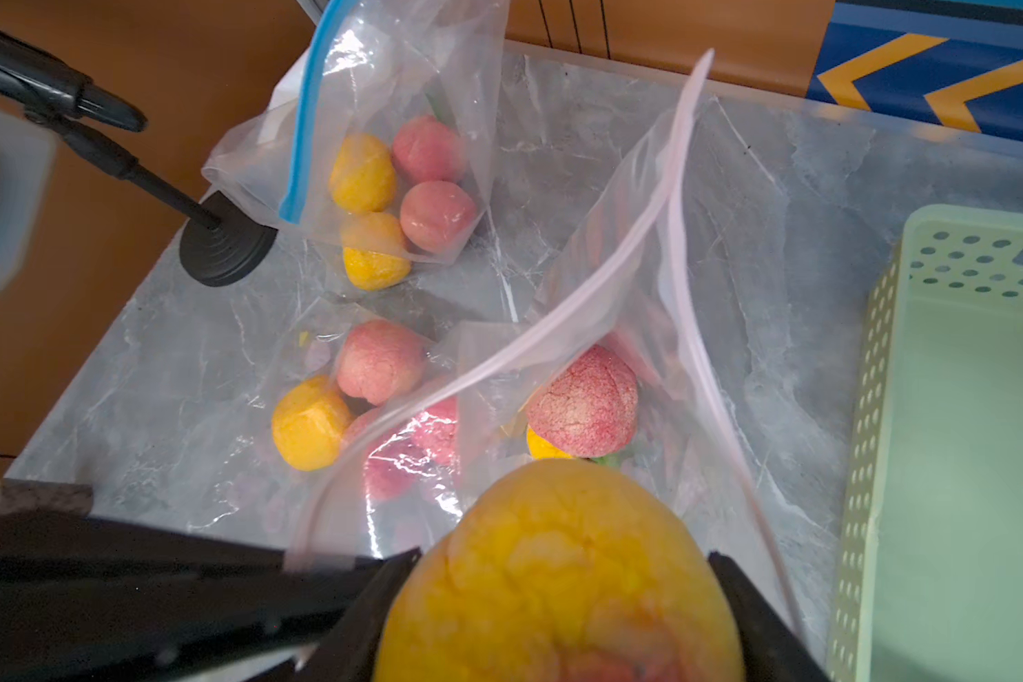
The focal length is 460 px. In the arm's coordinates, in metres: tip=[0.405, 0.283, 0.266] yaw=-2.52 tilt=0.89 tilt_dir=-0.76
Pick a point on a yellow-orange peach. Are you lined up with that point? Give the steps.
Yellow-orange peach: at (560, 617)
Spot straight below the gripper: (564, 583)
Error right in the picture: about 0.005 m
Error up in the picture: about -0.003 m
Picture right, in the arm's axes = (cos(yaw), sin(yaw)) = (cos(-2.52), sin(-2.52)) = (-0.813, -0.582)
Picture up, in the arm's axes = (-sin(yaw), cos(yaw)) = (0.582, -0.813)
Move = error right * picture right + error up * picture up = 0.005 * (-0.813, -0.582) + (-0.003) * (0.582, -0.813) = (-0.006, 0.000) m
New position = tip + move = (0.405, 0.283) + (-0.006, 0.000) = (0.399, 0.283) m
Distance to move = sqrt((-0.006)^2 + 0.000^2) = 0.006 m
Lined up (within 0.02 m)? 0.006 < 0.02, so yes
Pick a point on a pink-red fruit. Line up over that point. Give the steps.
Pink-red fruit: at (585, 402)
Spot straight below the gripper: (564, 583)
Error right in the picture: about -0.019 m (as if seen from straight overhead; perspective puts the point's pixel right of the landing spot)
Error up in the picture: about 0.068 m
Picture right, in the arm's axes = (cos(yaw), sin(yaw)) = (cos(-2.52), sin(-2.52)) = (-0.813, -0.582)
Picture up, in the arm's axes = (-sin(yaw), cos(yaw)) = (0.582, -0.813)
Move = error right * picture right + error up * picture up = -0.019 * (-0.813, -0.582) + 0.068 * (0.582, -0.813) = (0.055, -0.044) m
New position = tip + move = (0.405, 0.283) + (0.055, -0.044) = (0.460, 0.239) m
Distance to move = sqrt(0.055^2 + (-0.044)^2) = 0.070 m
Lined up before moving (within 0.02 m)? 0.070 >= 0.02, so no
